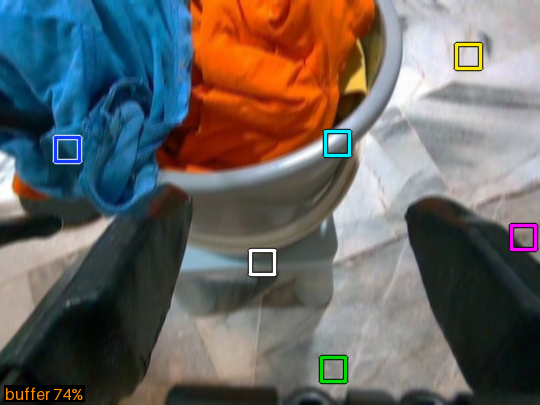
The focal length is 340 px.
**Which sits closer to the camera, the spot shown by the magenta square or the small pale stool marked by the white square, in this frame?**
the small pale stool marked by the white square

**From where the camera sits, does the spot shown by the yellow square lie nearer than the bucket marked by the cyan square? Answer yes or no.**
no

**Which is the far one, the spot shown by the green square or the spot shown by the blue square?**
the spot shown by the green square

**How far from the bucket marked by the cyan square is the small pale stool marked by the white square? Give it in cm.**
roughly 30.9 centimetres

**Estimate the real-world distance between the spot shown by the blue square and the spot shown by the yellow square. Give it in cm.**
roughly 119.4 centimetres

